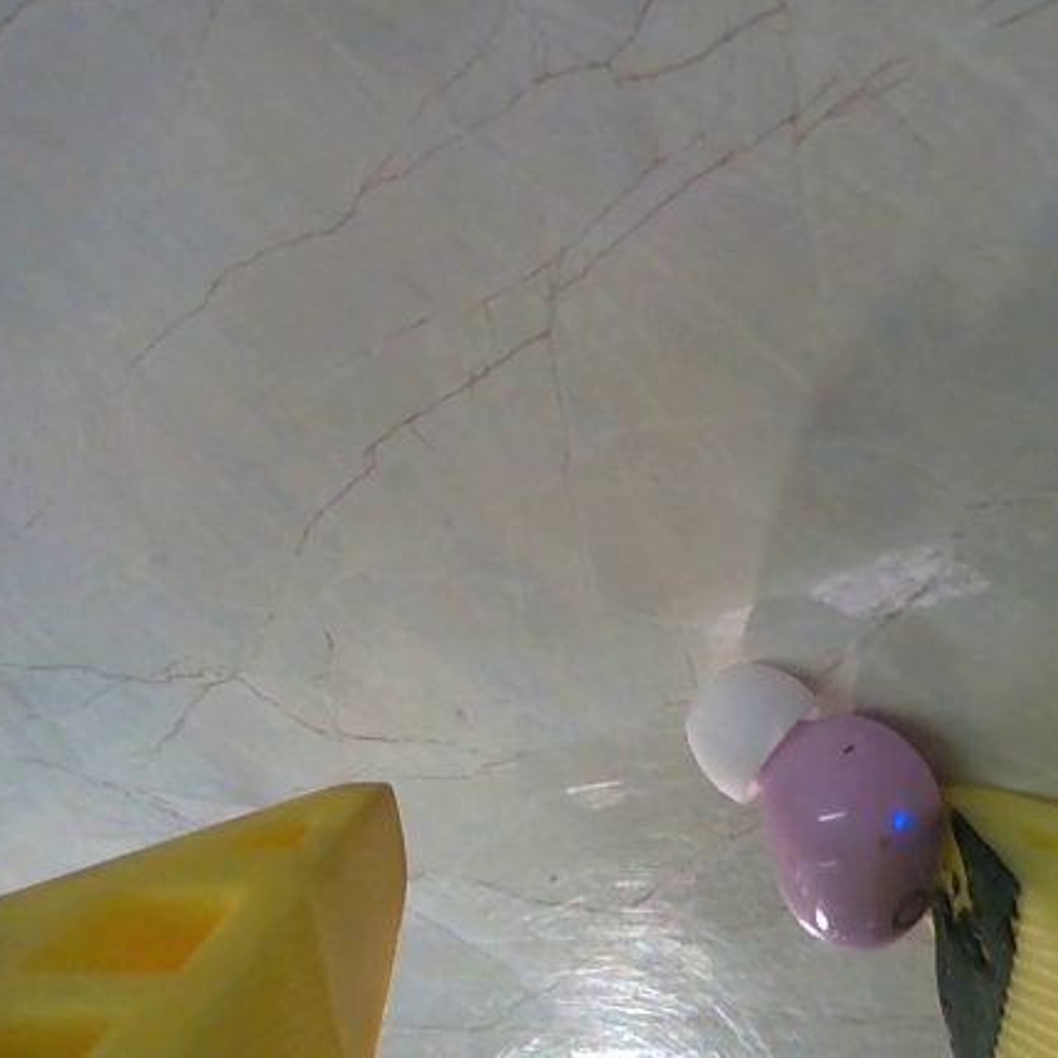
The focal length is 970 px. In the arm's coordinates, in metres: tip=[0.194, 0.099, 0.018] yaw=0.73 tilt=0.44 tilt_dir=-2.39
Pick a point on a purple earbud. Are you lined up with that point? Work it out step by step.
Purple earbud: at (852, 805)
Going straight down, the gripper lands at: (704, 764)
Offset right in the picture ≈ 0.018 m
Offset up in the picture ≈ 0.012 m, after correcting for the viewing angle (in raw pixels, the point is below the landing spot)
Picture right, in the arm's axes = (cos(yaw), sin(yaw)) = (cos(0.73), sin(0.73)) = (0.745, 0.667)
Picture up, in the arm's axes = (-sin(yaw), cos(yaw)) = (-0.667, 0.745)
Move = offset right × picture right + offset up × picture up = 0.018 × (0.745, 0.667) + 0.012 × (-0.667, 0.745) = (0.005, 0.021) m
New position = tip + move = (0.194, 0.099) + (0.005, 0.021) = (0.199, 0.120) m
Distance to move = √(0.005² + 0.021²) = 0.022 m
Lined up (within 0.02 m)? 0.022 ≥ 0.02, so no
